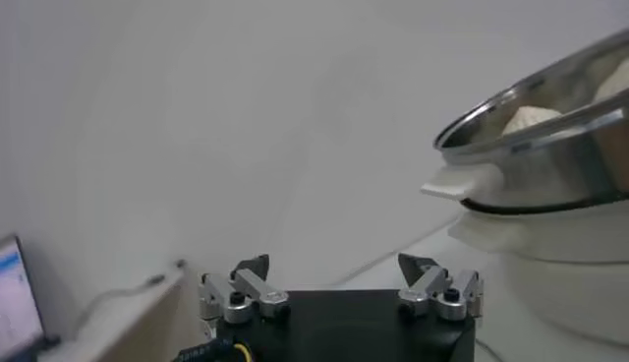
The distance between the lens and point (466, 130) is forty-four centimetres.
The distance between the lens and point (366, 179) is sixty-nine centimetres.
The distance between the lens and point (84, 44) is sixty-six centimetres.
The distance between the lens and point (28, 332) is sixty-six centimetres.
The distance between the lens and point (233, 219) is seventy centimetres.
